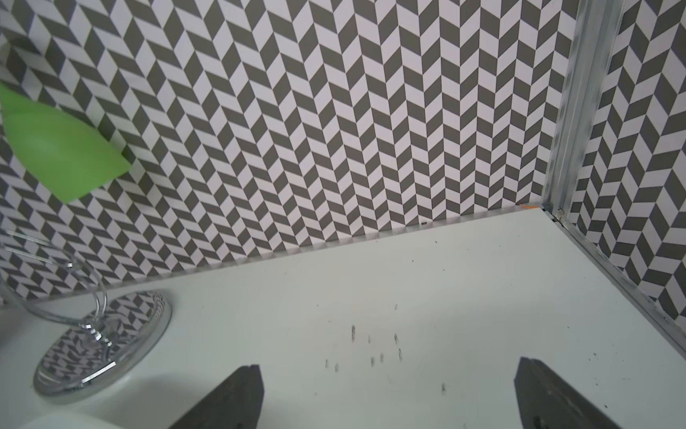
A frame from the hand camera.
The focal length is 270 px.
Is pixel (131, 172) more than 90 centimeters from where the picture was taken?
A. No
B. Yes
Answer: A. No
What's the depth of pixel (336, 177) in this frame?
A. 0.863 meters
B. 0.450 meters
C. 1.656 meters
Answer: B. 0.450 meters
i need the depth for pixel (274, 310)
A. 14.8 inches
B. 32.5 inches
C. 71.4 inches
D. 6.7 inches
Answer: A. 14.8 inches
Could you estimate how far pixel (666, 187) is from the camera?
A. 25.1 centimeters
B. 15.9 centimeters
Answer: A. 25.1 centimeters
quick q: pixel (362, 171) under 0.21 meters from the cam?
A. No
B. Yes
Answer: A. No
